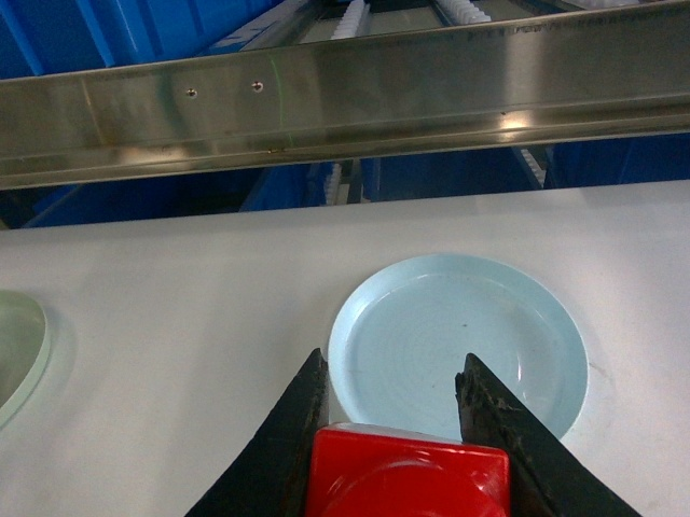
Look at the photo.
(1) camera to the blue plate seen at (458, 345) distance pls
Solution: Depth: 33.5 centimetres.
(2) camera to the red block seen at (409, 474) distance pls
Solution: Depth: 6.5 centimetres.
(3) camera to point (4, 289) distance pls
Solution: Depth: 44.9 centimetres.
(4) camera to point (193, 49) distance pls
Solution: Depth: 41.2 centimetres.
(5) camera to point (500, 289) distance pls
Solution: Depth: 36.4 centimetres.
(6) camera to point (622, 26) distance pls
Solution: Depth: 30.8 centimetres.
